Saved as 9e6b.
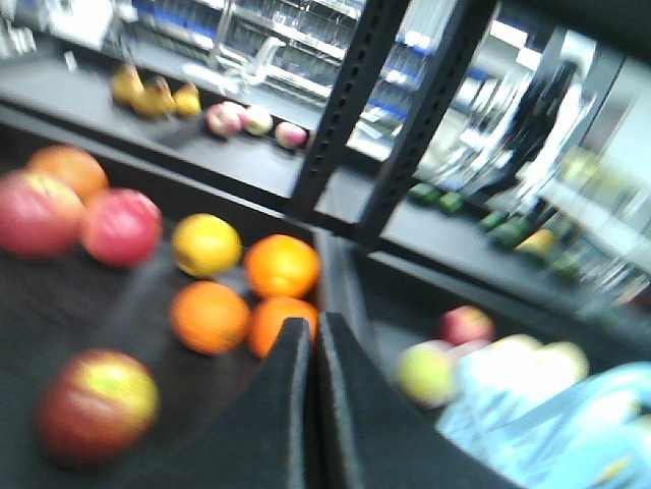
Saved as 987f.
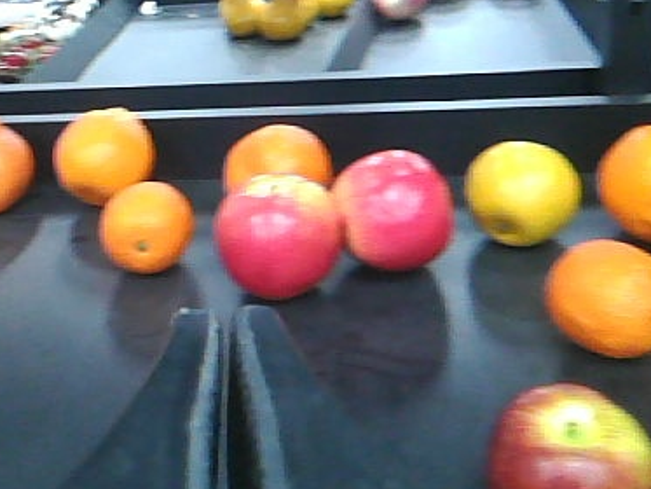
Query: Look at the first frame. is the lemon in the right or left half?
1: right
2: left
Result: 2
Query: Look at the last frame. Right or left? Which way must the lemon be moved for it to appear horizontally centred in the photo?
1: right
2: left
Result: 2
